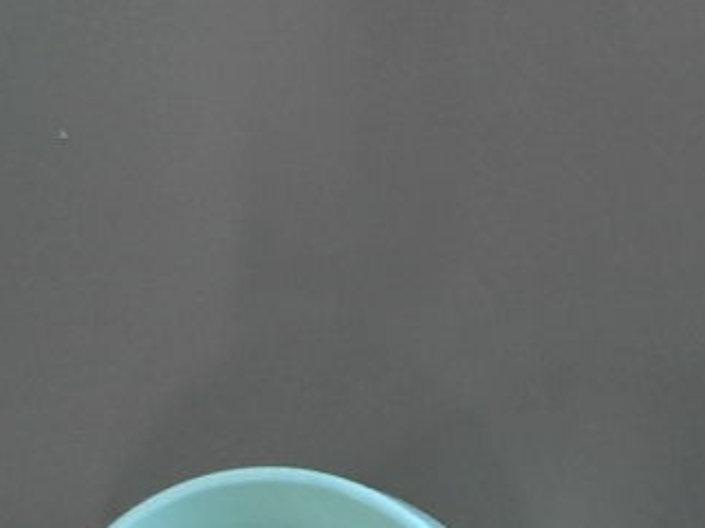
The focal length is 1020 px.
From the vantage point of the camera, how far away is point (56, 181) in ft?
1.111

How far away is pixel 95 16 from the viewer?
341 mm

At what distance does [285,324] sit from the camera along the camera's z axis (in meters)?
0.297

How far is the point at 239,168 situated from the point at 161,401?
0.237ft

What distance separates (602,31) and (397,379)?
0.110m

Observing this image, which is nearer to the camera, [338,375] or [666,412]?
[666,412]

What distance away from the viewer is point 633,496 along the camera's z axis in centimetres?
24.9

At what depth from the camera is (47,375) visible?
0.331 meters

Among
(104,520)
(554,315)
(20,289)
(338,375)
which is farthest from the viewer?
(20,289)

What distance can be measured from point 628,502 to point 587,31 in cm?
12.4

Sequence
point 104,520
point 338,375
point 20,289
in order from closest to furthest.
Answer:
point 338,375 < point 104,520 < point 20,289

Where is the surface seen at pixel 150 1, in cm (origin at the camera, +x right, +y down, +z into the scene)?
(-6.3, -8.4, 33.2)

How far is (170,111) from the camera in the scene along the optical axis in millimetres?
323

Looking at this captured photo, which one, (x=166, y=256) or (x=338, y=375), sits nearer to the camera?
(x=338, y=375)

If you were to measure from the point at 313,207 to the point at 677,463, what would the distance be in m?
0.124

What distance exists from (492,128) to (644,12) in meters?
0.051

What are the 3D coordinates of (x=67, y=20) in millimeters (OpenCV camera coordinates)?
(-92, -80, 346)

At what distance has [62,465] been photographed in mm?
324

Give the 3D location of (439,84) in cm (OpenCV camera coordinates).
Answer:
(2.4, -5.1, 28.5)

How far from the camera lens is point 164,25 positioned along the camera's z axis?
32.8 centimetres

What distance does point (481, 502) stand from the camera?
0.266m

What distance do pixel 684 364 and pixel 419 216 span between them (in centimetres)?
8.3

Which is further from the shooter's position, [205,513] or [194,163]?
[194,163]
